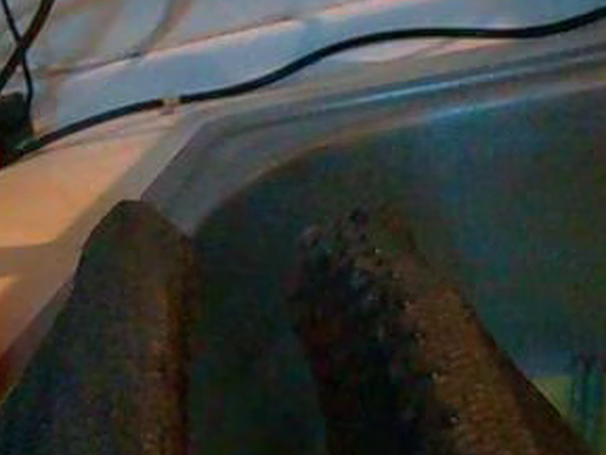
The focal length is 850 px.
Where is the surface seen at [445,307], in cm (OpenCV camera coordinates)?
(1.3, 0.7, 7.9)

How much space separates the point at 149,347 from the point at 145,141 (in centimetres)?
40.0

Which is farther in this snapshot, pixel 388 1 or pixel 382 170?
pixel 388 1

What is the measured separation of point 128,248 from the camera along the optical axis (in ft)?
0.274

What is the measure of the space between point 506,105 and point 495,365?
343 mm

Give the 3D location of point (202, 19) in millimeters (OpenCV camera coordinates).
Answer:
(-62, -128, 510)

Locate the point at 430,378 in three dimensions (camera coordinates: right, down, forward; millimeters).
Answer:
(10, 12, 70)

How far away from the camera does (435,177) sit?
412 mm

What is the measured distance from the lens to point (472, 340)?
76mm

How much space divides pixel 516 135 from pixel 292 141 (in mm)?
103

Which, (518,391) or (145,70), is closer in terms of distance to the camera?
(518,391)

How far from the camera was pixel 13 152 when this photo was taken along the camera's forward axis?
502 mm

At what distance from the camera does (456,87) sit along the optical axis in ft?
1.380

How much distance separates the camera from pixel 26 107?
523mm

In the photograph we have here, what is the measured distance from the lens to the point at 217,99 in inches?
19.62

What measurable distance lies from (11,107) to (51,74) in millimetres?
39

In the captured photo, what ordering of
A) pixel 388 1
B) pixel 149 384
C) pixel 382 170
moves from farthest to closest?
1. pixel 388 1
2. pixel 382 170
3. pixel 149 384

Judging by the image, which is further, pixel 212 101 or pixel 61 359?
pixel 212 101

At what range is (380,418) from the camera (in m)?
0.075

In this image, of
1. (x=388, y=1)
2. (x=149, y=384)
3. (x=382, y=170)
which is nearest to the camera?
(x=149, y=384)

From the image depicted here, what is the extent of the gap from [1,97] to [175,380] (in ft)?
1.605

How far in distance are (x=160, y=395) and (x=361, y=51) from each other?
0.436m

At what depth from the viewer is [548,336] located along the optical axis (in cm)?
43.1
